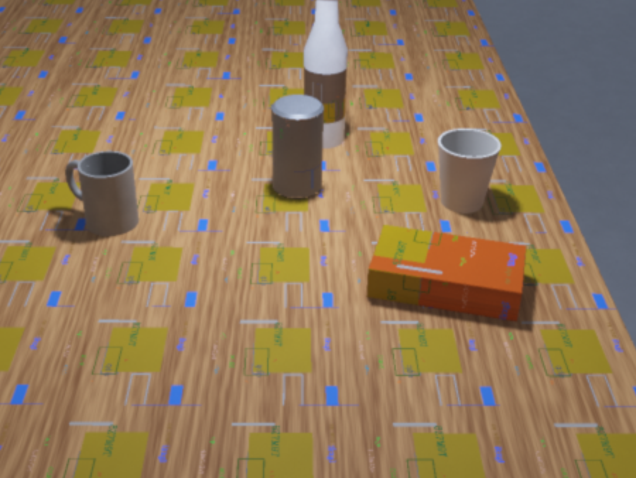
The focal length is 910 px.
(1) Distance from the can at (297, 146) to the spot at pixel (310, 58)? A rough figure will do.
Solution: roughly 0.16 m
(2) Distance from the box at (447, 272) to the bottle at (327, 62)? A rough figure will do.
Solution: roughly 0.39 m
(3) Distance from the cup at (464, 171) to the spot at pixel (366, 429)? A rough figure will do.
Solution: roughly 0.40 m
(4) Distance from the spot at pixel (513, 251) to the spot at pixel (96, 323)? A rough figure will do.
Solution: roughly 0.47 m
